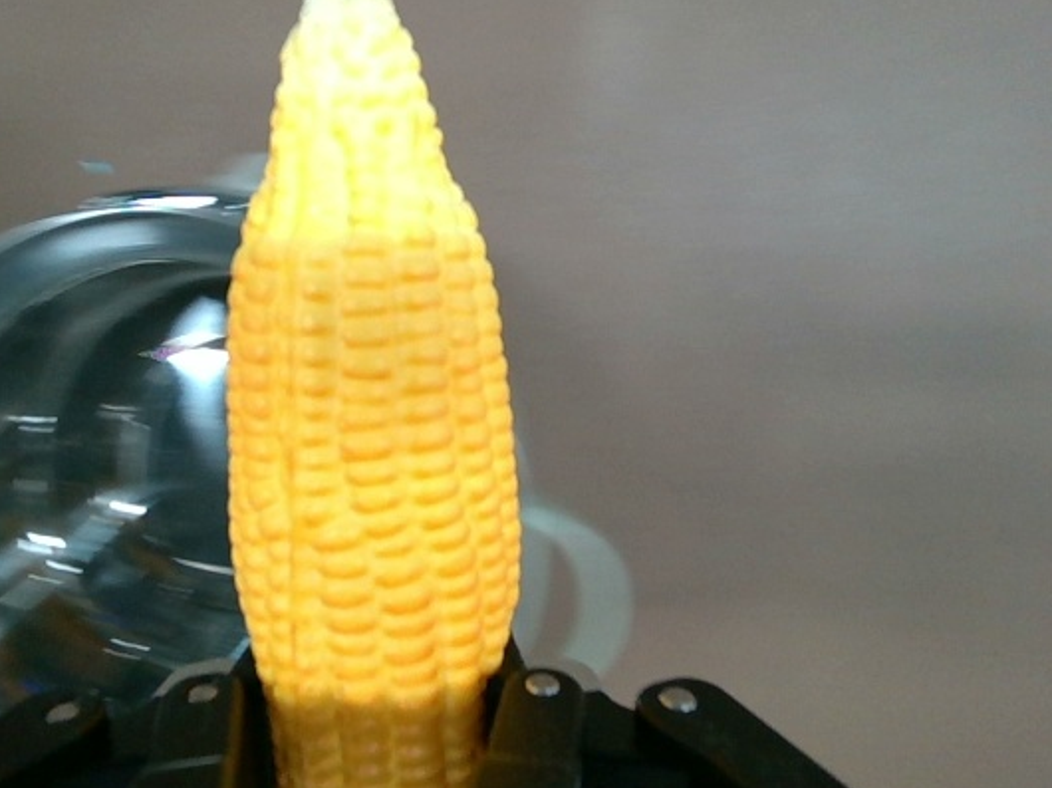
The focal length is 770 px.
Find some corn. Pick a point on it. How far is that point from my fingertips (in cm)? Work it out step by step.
Where the fingertips would meet: at (393, 620), depth ≈ 16.4 cm
Corn: at (370, 425), depth ≈ 10.8 cm
Forward = object depth - fingertip depth = 10.8 - 16.4 = -5.6 cm
Right of the fingertips ≈ 0.1 cm
Down from the fingertips ≈ -4.8 cm
Straight-line distance = √(forward² + right² + down²) = √((-5.6)² + 0.1² + (-4.8)²) = 7.4 cm
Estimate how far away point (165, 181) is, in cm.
36.8
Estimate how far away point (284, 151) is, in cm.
11.0
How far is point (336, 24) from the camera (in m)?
0.111
